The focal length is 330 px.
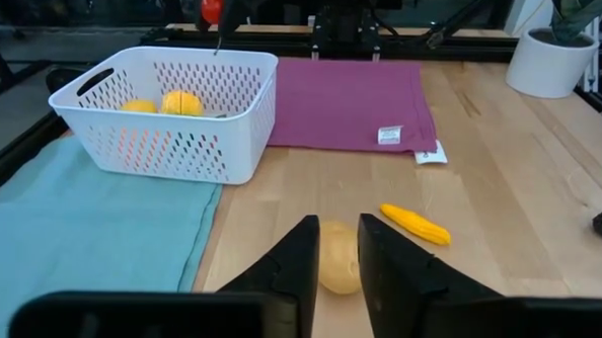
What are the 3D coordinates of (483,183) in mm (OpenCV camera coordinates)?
(188, 15, 331)

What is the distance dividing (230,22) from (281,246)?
264 millimetres

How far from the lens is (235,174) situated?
0.313 m

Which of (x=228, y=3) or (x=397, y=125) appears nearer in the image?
(x=228, y=3)

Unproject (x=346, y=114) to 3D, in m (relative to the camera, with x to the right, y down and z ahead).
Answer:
(0.059, -0.070, 0.424)

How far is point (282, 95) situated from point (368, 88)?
12.6 cm

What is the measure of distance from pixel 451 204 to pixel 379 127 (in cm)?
13.6

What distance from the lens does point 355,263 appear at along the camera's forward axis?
228mm

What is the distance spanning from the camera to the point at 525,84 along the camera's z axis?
47.1 cm

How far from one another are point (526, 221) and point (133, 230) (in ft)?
1.157

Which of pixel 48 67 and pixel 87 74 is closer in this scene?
pixel 87 74

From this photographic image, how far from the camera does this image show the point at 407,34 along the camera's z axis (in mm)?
596

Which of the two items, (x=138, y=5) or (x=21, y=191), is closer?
(x=21, y=191)

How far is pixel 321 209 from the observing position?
1.007 ft

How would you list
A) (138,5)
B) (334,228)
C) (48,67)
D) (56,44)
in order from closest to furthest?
1. (334,228)
2. (48,67)
3. (56,44)
4. (138,5)

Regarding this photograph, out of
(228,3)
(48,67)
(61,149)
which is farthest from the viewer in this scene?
(48,67)

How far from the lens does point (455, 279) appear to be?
64 millimetres

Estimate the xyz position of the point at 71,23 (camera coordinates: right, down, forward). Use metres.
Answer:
(-2.185, -1.386, 3.171)

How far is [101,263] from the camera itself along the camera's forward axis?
0.862ft

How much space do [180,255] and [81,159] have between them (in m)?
0.190

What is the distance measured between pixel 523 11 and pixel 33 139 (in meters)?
3.031

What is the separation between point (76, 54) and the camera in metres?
2.650

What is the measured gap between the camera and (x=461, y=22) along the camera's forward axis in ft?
1.738
